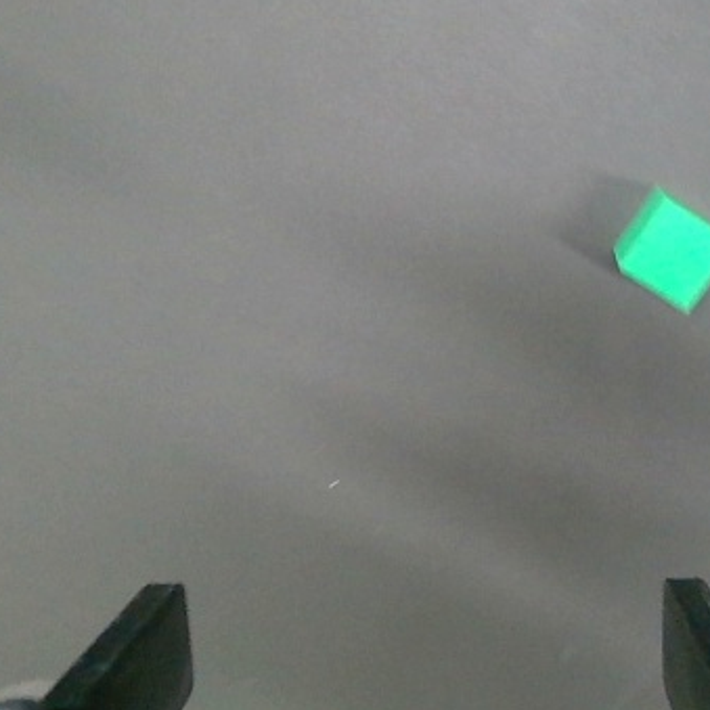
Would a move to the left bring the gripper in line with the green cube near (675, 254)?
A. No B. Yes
A
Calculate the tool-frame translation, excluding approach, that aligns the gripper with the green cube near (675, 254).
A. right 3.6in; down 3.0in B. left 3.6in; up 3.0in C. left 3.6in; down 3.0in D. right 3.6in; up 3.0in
D
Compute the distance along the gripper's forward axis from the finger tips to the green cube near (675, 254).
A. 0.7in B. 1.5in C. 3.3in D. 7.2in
D
